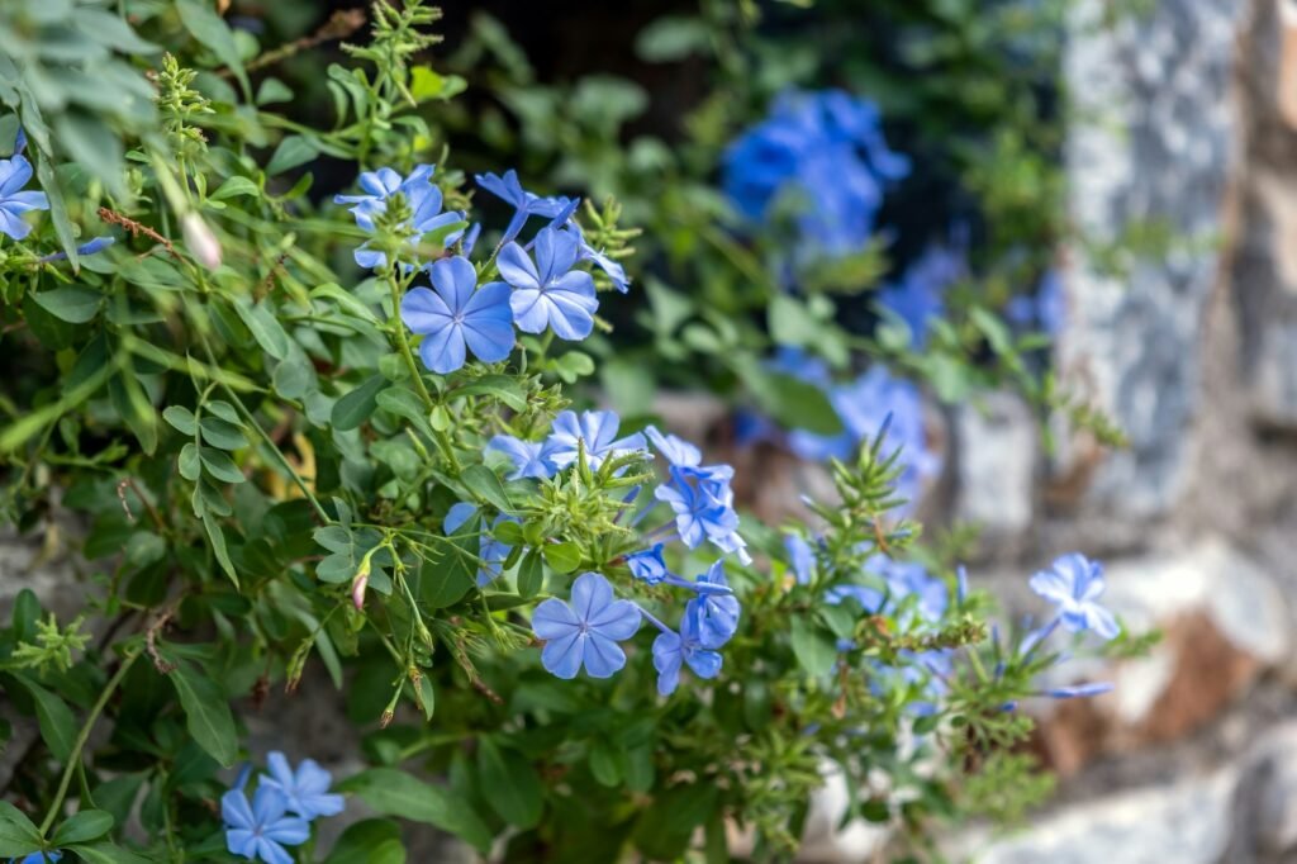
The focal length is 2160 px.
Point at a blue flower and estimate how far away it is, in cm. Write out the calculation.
Position in the image: (815, 169)
Opposite edges: (725, 155), (902, 176)
Apparent size = sqrt((902 - 725)**2 + (176 - 155)**2) = 178 px
Actual size ~ 6.7 cm
Depth = focal length * actual size / apparent size = 2160 * 6.7 / 178 = 81.3 cm
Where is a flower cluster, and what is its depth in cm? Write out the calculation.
Position in the image: (462, 284)
Opposite edges: (335, 199), (597, 311)
Apparent size = sqrt((597 - 335)**2 + (311 - 199)**2) = 285 px
Actual size ~ 6.3 cm
Depth = focal length * actual size / apparent size = 2160 * 6.3 / 285 = 47.7 cm
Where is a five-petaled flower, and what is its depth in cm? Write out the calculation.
Position in the image: (460, 317)
Opposite edges: (414, 288), (507, 356)
Apparent size = sqrt((507 - 414)**2 + (356 - 288)**2) = 115 px
Actual size ~ 2.5 cm
Depth = focal length * actual size / apparent size = 2160 * 2.5 / 115 = 47.0 cm
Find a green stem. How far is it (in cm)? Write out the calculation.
Position in the image: (418, 373)
Opposite edges: (386, 274), (454, 474)
Apparent size = sqrt((454 - 386)**2 + (474 - 274)**2) = 211 px
Actual size ~ 4.7 cm
Depth = focal length * actual size / apparent size = 2160 * 4.7 / 211 = 48.1 cm
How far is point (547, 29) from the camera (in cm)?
85.6
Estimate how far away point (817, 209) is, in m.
0.803
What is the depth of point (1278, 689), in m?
0.957
